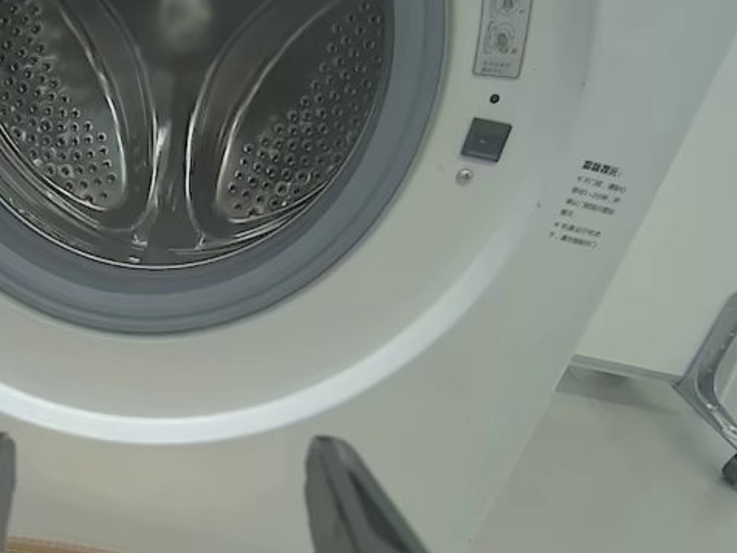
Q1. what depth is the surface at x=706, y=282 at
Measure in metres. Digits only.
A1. 1.277

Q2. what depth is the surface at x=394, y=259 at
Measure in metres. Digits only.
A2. 0.486

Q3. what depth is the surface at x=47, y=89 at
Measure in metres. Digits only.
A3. 0.461

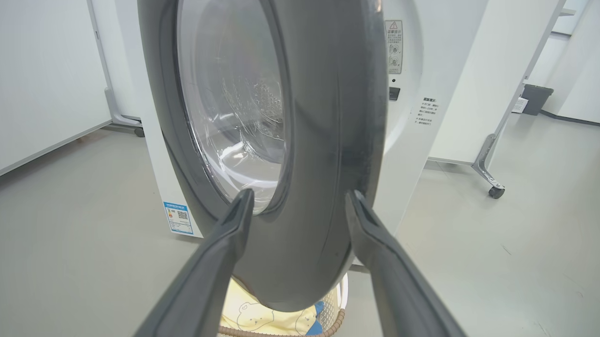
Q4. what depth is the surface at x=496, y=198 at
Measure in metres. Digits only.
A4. 1.021

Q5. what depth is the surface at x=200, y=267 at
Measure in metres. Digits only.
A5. 0.071

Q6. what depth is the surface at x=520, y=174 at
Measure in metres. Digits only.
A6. 1.245

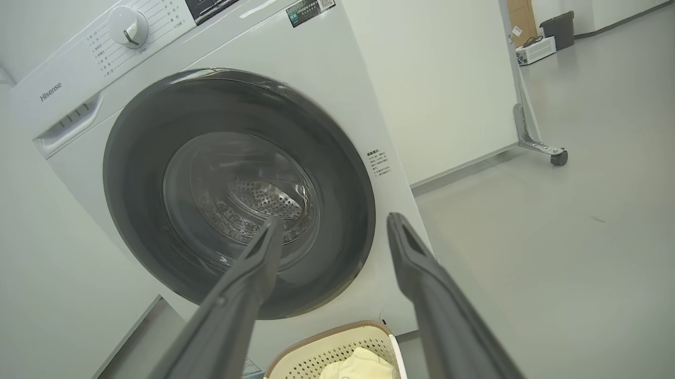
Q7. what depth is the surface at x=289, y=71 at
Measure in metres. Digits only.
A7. 0.387

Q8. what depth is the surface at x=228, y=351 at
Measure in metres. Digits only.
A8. 0.063

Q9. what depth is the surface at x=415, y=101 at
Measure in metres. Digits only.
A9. 1.017

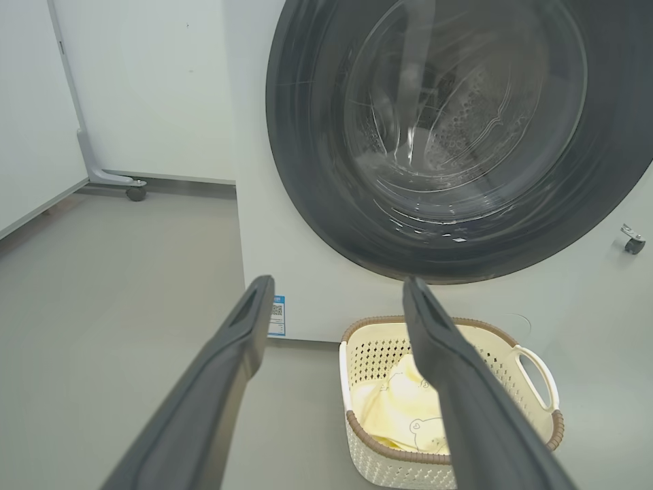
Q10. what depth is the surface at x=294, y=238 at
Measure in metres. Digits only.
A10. 0.521

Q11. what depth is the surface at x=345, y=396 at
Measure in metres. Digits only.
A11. 0.430

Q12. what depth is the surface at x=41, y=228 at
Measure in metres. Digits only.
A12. 0.981

